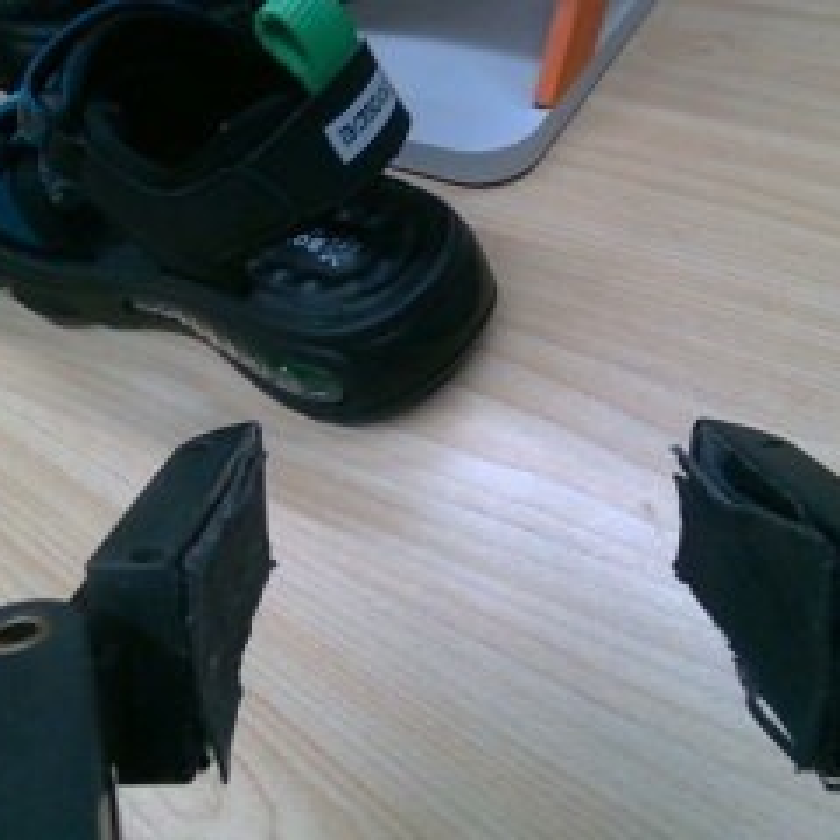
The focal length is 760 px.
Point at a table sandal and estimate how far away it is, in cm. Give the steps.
Pixel: (162, 194)
Edge pixels: (18, 95), (486, 270)
Apparent size = √((486 - 18)² + (270 - 95)²) = 500 px
Real size ≈ 12.1 cm
Depth = focal length · real size / apparent size = 760 · 12.1 / 500 = 18.4 cm
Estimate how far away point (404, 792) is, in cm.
15.3
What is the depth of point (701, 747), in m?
0.151
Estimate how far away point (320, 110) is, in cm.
15.5
